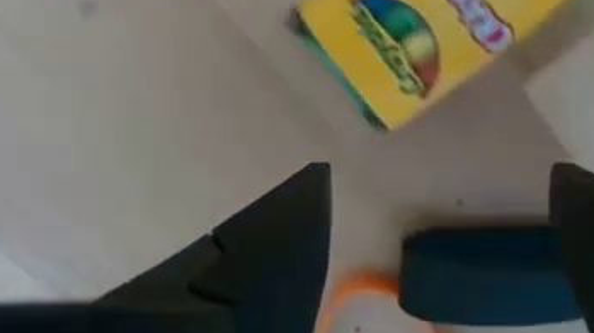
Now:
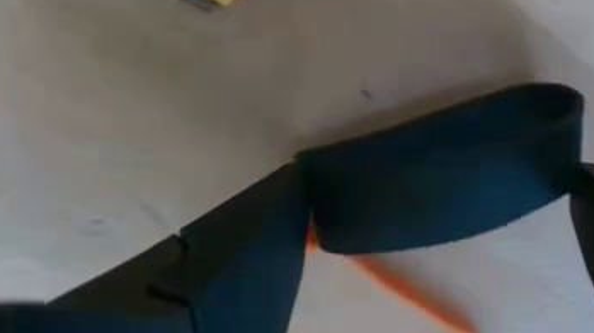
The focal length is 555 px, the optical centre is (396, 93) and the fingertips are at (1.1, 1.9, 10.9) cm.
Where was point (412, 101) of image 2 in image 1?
[491, 215]
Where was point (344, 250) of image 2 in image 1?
[414, 313]
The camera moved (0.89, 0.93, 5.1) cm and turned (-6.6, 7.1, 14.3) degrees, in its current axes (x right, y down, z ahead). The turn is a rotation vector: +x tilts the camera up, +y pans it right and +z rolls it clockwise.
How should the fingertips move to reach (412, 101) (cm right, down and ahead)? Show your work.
Match in image 1: (491, 215)
Lens distortion: small
With the camera's turn undone = (491, 215) rotated by (6.6, -7.1, -14.3) degrees = (439, 131)
Parallax in y = 131 − 101 = 30 px
Pixels from centre = 131 − 93 = 38 px
Depth = (focal length × move down − pixels from centre × move ahead) / parallax = (555 × 0.93 − 38 × 5.1) / 30 = (516.15 − 193.8) / 30 = 322.35 / 30 = 10.7 cm
Right of the camera = (x − centre x) × depth / focal length = (412 − 396) × 10.7 / 555 = 0.3 cm
Down from the camera = (y − centre y) × depth / focal length = (101 − 93) × 10.7 / 555 = 0.2 cm
From the fingertips = (right, down, depth) − fingertips = (0.3, 0.2, 10.7) − (1.1, 1.9, 10.9) = (-0.8, -1.7, -0.2) cm
Would closing now pinch that exact spot? maybe
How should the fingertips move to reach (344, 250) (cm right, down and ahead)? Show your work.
Match in image 1: (414, 313)
Lens distortion: small
With the camera's turn undone = (414, 313) rotated by (6.6, -7.1, -14.3) degrees = (390, 240)
Parallax in x = 390 − 344 = 46 px
Pixels from centre = 390 − 396 = -6 px
Depth = (focal length × move right − pixels from centre × move ahead) / parallax = (555 × 0.89 − (-6) × 5.1) / 46 = (493.95 − (-30.6)) / 46 = 524.55 / 46 = 11.4 cm
Right of the camera = (x − centre x) × depth / focal length = (344 − 396) × 11.4 / 555 = -1.1 cm
Down from the camera = (y − centre y) × depth / focal length = (250 − 93) × 11.4 / 555 = 3.2 cm
From the fingertips = (right, down, depth) − fingertips = (-1.1, 3.2, 11.4) − (1.1, 1.9, 10.9) = (-2.2, 1.3, 0.5) cm
Would closing now pinch that exact spot? maybe
